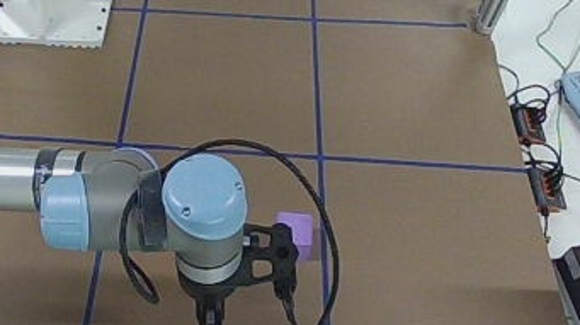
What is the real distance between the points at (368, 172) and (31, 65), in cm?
74.7
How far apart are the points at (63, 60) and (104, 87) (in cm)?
11.9
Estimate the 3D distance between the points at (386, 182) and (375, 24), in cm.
44.5
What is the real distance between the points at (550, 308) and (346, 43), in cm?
68.1
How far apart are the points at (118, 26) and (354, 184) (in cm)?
65.1
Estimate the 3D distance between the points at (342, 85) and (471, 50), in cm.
31.9
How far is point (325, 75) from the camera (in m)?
1.355
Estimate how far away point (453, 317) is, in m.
1.045
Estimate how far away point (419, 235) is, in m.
1.139
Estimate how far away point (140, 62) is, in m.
1.378
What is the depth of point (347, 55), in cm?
140.1
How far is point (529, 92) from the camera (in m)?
1.463
